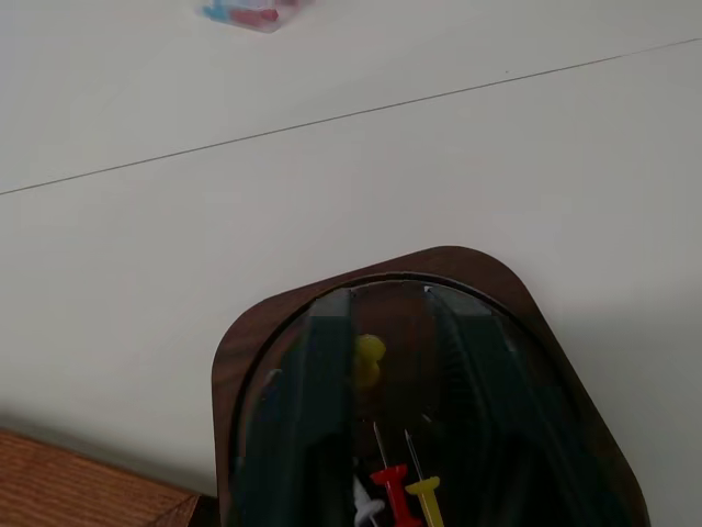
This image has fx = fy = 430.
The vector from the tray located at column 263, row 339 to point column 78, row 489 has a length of 6.1 centimetres.
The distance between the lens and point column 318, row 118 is 20.4 centimetres.
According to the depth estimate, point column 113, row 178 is 19.9 centimetres from the camera.
